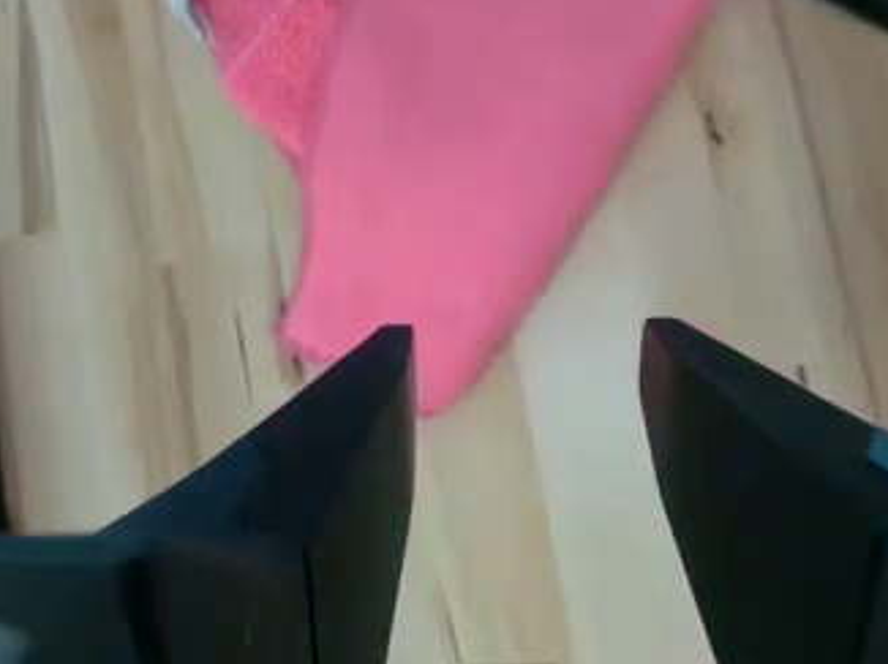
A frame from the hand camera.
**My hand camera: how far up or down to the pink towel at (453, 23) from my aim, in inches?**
Up 0.7 inches.

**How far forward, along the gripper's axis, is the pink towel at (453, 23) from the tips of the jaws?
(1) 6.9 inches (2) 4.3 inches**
1

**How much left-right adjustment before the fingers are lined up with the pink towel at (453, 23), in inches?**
Left 0.3 inches.

